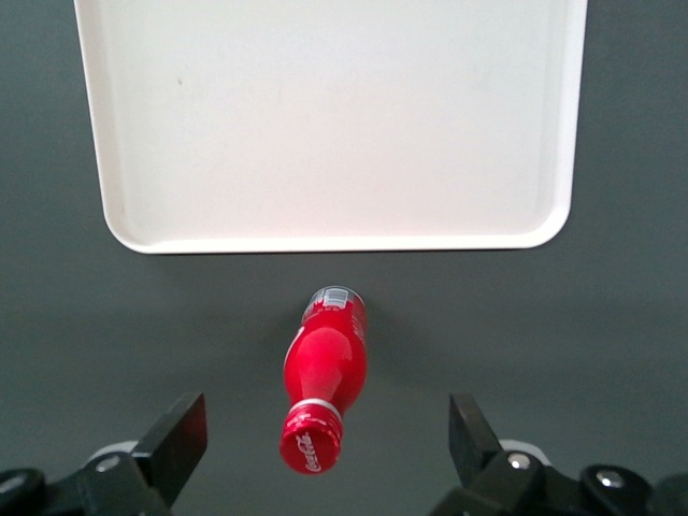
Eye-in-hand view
How much space is there between your fingertips and the tray at (266, 126)?
Answer:
24.5 centimeters in a straight line.
Is the bottle at (326, 366) beyond where the jaws end up after a 3.5 centimeters advance along their pointing direction? True or false?
Answer:
true
